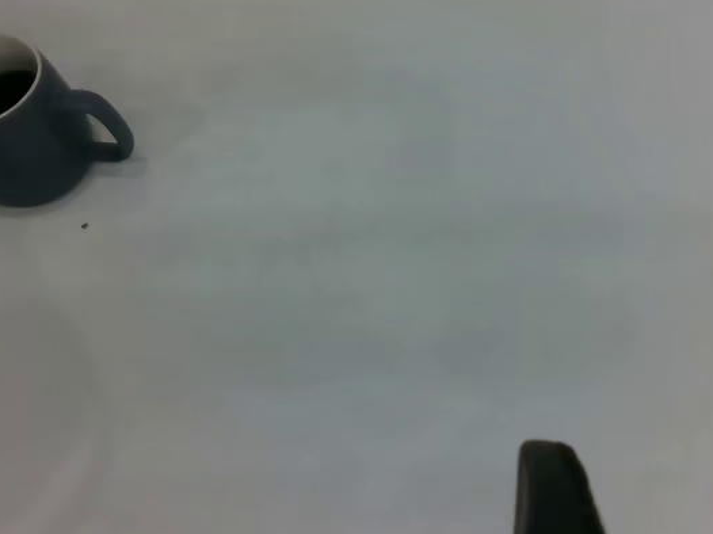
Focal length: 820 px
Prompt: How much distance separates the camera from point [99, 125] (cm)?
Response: That's 60.3 cm.

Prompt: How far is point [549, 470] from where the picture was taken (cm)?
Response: Approximately 11.5 cm.

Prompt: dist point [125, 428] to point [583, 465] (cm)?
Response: They're about 26.8 cm apart.

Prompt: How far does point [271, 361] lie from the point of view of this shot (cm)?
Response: It's about 51.1 cm away.

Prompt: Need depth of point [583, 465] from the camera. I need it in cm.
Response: Approximately 46.4 cm.

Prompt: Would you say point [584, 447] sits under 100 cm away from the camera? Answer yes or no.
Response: yes

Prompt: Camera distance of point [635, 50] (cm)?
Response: About 61.7 cm.

